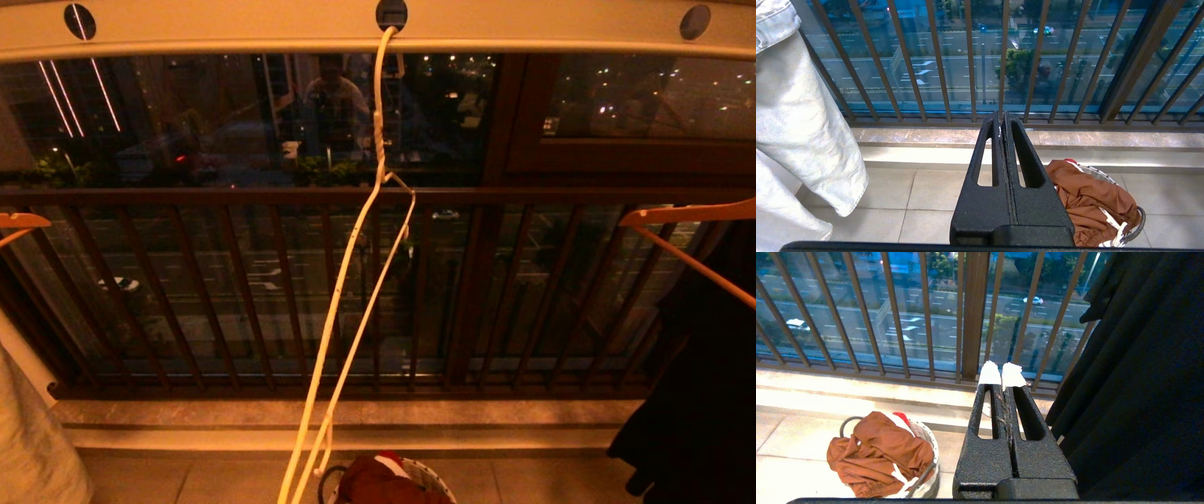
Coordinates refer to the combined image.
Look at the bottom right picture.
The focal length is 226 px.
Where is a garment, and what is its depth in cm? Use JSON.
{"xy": [882, 447], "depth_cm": 75.6}
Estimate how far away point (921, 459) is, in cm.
78.1
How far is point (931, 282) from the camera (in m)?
0.825
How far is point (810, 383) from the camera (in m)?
1.156
